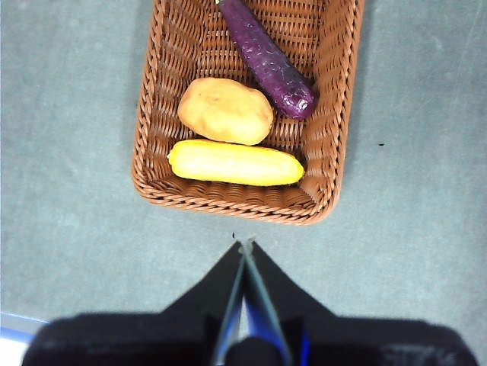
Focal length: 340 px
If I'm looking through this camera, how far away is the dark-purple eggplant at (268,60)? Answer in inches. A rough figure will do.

about 13 in

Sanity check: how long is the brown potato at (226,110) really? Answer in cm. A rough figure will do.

about 9 cm

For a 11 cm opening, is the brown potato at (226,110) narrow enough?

yes

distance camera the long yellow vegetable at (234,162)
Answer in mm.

about 325 mm

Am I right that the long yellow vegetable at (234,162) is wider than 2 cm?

yes

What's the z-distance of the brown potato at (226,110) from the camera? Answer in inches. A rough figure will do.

about 12 in

